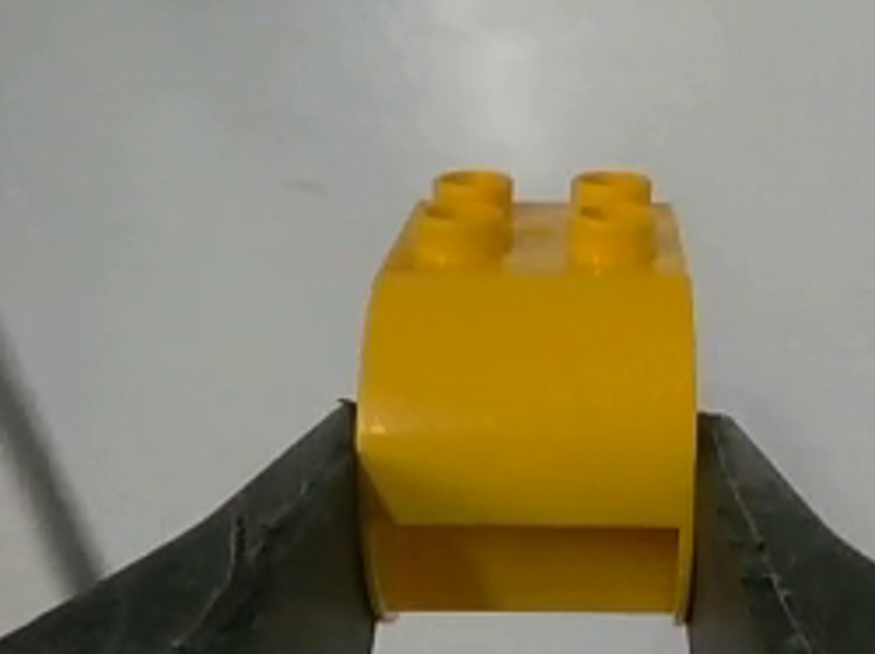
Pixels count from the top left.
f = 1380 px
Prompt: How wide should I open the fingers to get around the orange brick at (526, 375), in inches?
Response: 1.2 inches

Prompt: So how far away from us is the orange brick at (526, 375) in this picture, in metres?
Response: 0.129 metres

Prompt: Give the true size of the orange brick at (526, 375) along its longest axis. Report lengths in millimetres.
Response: 45 millimetres

